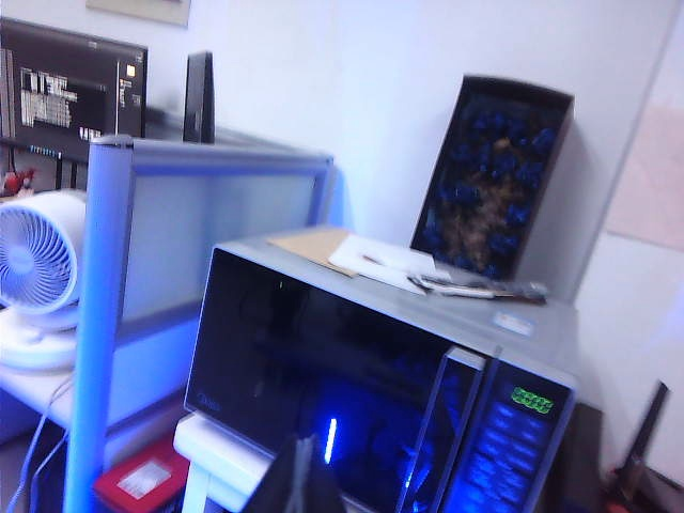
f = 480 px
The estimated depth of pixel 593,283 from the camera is 834 mm.
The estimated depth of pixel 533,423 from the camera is 486 mm.
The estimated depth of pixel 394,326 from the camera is 534 mm.
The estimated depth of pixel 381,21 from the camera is 1119 mm.
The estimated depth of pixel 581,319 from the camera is 851 mm.
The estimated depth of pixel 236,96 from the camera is 1325 mm.
